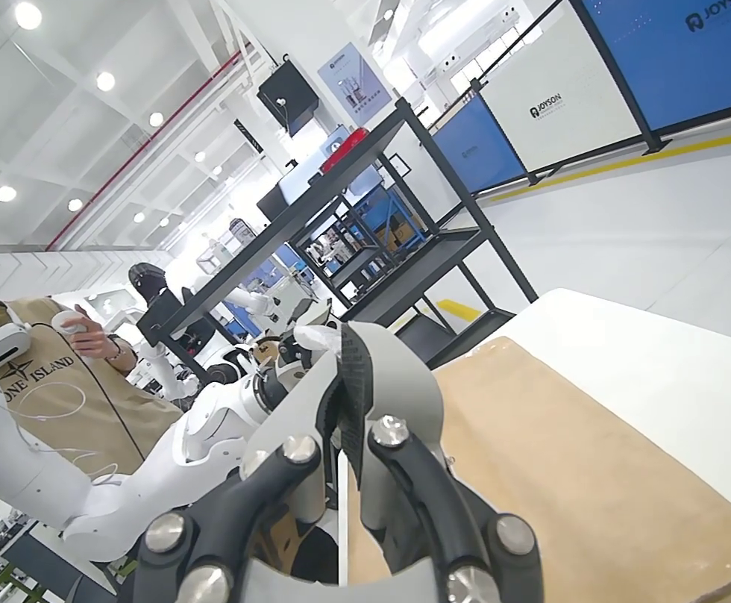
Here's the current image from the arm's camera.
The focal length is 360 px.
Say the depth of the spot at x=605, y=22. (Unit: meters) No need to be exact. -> 1.9 meters
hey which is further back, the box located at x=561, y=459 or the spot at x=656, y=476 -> the box located at x=561, y=459
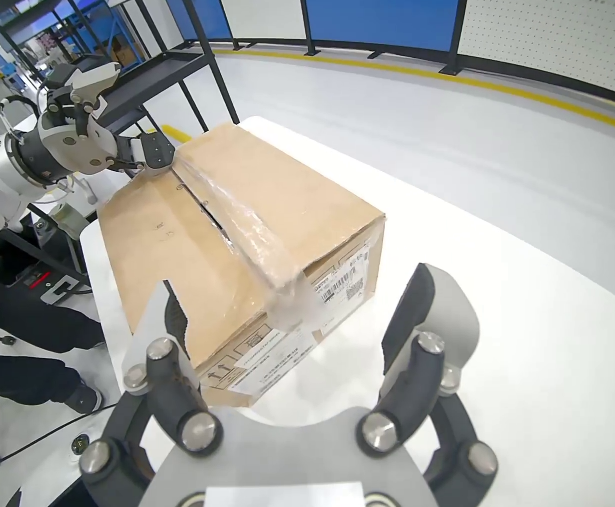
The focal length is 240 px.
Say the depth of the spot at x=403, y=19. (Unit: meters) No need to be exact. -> 1.7 meters
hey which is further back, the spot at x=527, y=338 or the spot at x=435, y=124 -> the spot at x=435, y=124
